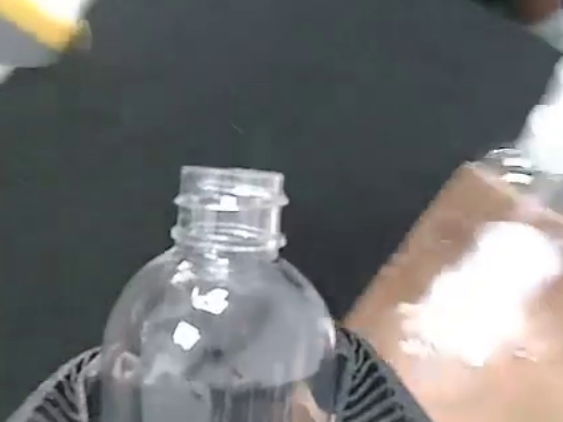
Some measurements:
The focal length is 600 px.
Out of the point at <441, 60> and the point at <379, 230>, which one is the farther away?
I'd go with the point at <441, 60>.

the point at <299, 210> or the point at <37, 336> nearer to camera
The point at <37, 336>, it seems.

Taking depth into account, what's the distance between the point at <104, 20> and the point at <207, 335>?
My estimate is 11.3 inches.

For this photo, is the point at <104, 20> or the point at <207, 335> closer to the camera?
The point at <207, 335> is in front.

